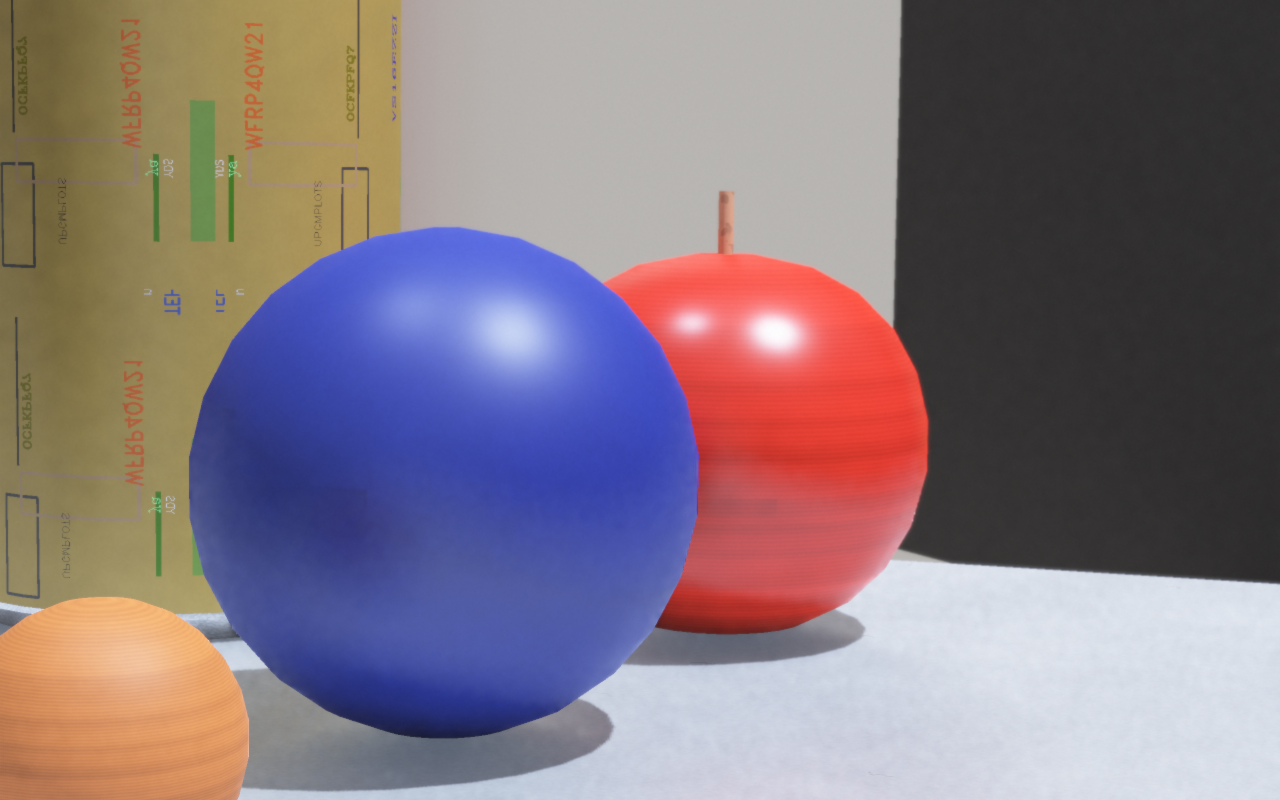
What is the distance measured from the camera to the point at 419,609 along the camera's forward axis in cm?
26.6

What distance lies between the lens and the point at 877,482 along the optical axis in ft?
1.13

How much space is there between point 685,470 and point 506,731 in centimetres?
4.5

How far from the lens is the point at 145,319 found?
34.6 cm

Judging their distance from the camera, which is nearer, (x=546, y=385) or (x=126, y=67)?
(x=546, y=385)

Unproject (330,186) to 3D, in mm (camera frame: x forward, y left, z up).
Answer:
(357, 49, 34)

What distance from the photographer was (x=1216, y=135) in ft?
15.44

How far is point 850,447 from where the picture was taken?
13.38 inches

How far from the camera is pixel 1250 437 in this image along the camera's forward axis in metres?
4.65

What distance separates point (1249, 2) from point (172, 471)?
453.4cm

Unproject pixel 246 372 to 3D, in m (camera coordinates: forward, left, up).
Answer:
(0.277, 0.048, 0.003)

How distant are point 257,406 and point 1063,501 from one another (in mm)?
5037

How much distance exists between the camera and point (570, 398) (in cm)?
27.0

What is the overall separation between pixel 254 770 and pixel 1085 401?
4.95 meters

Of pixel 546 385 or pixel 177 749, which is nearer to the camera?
pixel 177 749

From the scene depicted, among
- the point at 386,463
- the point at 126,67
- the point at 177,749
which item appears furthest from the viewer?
the point at 126,67

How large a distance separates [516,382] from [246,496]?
0.117 feet

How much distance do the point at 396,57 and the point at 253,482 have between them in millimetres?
124

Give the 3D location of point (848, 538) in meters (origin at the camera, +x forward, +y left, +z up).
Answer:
(0.344, -0.032, -0.021)

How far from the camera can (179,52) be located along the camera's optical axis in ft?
1.12

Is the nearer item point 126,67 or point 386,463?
point 386,463

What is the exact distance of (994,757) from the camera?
29.0 centimetres

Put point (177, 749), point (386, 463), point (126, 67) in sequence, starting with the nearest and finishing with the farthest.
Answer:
1. point (177, 749)
2. point (386, 463)
3. point (126, 67)
